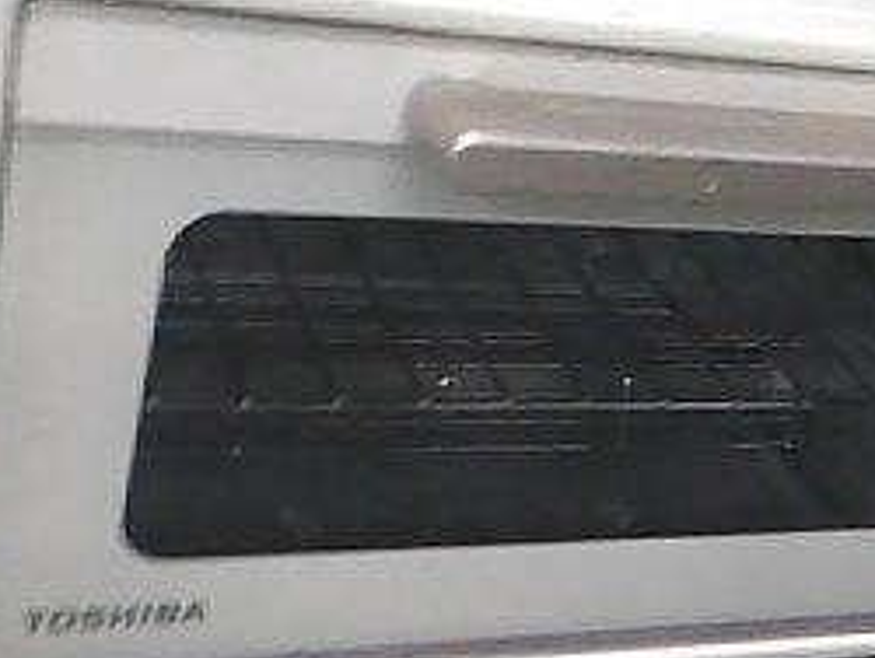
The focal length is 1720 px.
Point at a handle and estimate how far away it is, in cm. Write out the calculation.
Position in the image: (715, 148)
Edges: (713, 205), (721, 107)
Size in the image = √((721 − 713)² + (205 − 107)²) = 98 px
Physical size ≈ 2.1 cm
Distance = focal length × physical size / size in the image = 1720 × 2.1 / 98 = 36.9 cm
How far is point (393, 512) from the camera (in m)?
0.390
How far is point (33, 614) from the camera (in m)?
0.370
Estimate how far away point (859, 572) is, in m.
0.454
